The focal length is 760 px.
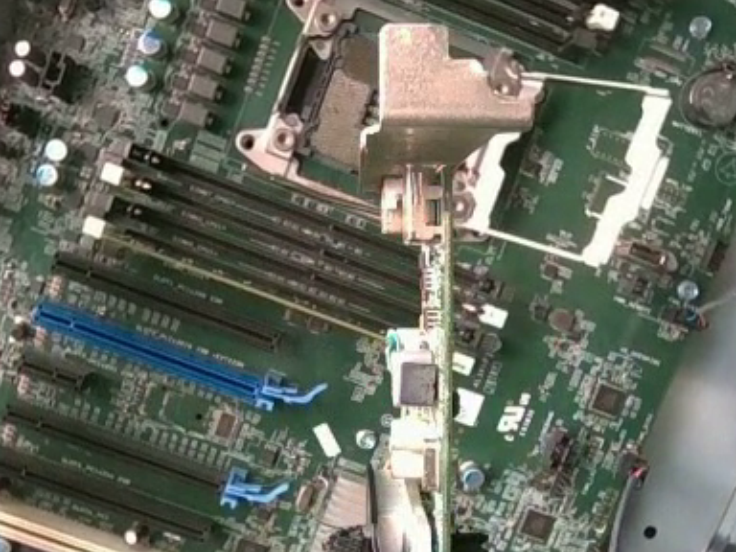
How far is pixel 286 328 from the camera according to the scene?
29.6 cm

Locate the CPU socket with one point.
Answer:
(414, 115)

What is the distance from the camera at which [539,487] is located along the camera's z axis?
0.995 ft

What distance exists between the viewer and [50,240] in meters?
0.292

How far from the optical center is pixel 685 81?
11.82 inches

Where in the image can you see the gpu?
(407,447)

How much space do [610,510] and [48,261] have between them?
247 millimetres

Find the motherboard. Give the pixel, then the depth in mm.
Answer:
(597, 353), 303 mm

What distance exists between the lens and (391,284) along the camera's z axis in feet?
0.969

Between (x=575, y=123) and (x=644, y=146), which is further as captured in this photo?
(x=575, y=123)

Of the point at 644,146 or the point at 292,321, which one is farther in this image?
the point at 292,321

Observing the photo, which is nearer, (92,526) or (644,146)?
(644,146)

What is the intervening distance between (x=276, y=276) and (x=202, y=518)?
10.2 centimetres

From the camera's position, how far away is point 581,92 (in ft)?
0.982

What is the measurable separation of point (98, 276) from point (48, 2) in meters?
0.104

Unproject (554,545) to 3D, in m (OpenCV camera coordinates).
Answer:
(0.077, 0.112, 0.304)

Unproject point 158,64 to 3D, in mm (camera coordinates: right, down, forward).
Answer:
(-79, -79, 291)

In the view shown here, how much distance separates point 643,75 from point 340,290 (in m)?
0.144

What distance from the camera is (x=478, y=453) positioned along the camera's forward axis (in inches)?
11.88

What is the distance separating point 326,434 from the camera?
29.9 cm
